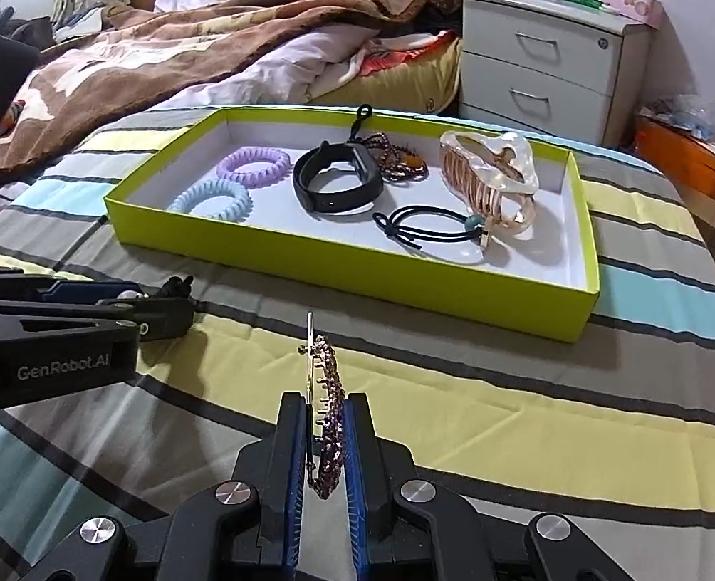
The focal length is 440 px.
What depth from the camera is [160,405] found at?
0.173m

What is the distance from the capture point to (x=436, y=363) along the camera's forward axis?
19.0 cm

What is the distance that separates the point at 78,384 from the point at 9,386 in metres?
0.023

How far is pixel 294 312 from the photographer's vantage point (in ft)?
0.697

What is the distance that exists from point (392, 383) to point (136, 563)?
137 mm

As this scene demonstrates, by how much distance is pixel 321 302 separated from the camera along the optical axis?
0.217 metres

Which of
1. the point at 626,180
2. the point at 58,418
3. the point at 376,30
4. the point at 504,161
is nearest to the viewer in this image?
the point at 58,418

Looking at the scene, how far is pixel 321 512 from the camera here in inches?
5.62

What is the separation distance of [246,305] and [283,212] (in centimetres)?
7.8

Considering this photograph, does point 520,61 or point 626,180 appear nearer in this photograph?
point 626,180

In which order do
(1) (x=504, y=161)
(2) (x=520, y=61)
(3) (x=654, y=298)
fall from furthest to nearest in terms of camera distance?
1. (2) (x=520, y=61)
2. (1) (x=504, y=161)
3. (3) (x=654, y=298)

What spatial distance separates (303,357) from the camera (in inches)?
7.63

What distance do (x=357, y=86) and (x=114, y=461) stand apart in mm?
868

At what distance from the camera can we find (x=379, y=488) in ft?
0.255

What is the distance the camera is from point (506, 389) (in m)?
0.179

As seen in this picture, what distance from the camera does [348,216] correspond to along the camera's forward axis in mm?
266

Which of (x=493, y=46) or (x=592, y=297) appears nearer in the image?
(x=592, y=297)

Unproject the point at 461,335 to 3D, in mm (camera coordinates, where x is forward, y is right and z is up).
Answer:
(201, 49, -21)

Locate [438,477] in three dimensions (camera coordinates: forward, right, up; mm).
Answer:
(152, 31, -69)

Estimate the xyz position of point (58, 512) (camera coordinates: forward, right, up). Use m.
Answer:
(0.132, -0.121, -0.092)

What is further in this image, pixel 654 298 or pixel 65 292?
pixel 654 298

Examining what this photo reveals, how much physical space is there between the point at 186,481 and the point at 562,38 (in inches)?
39.37

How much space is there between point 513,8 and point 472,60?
18.2 centimetres
